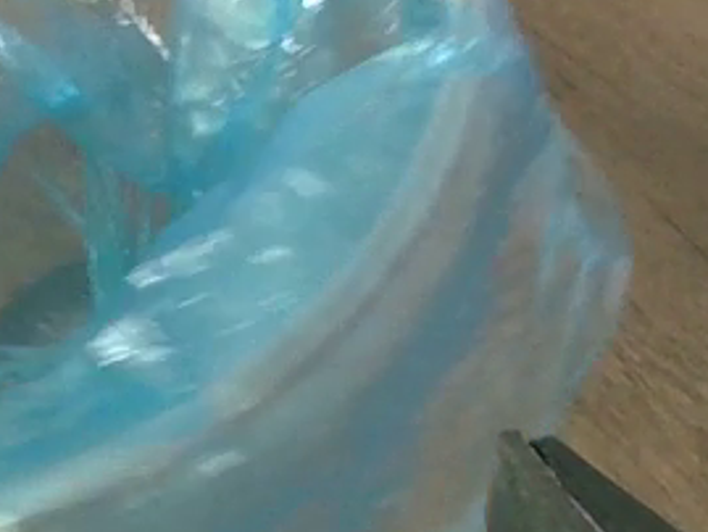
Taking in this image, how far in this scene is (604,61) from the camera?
1.740 feet

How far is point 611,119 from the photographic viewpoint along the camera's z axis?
512 mm

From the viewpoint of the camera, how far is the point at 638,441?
435 mm

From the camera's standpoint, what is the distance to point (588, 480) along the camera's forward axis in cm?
8.7

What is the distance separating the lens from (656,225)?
1.584 feet

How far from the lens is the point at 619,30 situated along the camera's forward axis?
541 mm

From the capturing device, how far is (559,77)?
0.528 metres
